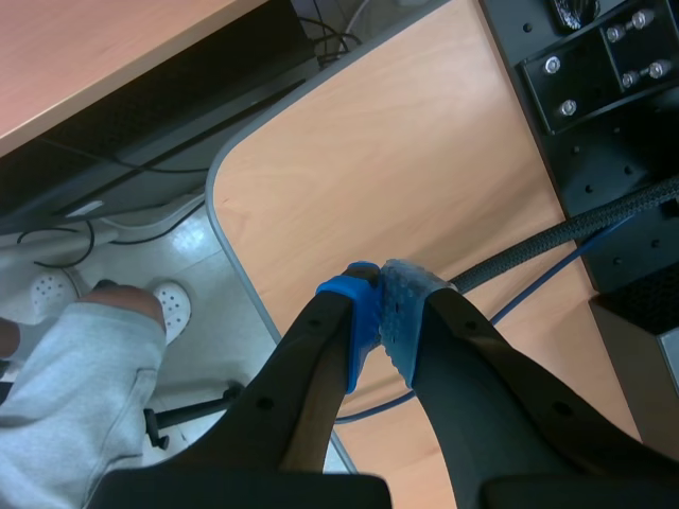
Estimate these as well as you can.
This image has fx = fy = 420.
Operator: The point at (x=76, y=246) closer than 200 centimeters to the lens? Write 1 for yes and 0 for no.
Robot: 1
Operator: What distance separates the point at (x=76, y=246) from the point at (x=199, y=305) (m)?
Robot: 0.311 meters
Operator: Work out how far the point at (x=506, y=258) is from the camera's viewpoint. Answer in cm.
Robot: 28.6 centimeters
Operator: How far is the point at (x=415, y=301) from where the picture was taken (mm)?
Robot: 106 millimeters
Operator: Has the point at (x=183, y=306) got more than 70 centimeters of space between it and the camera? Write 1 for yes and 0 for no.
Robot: 1
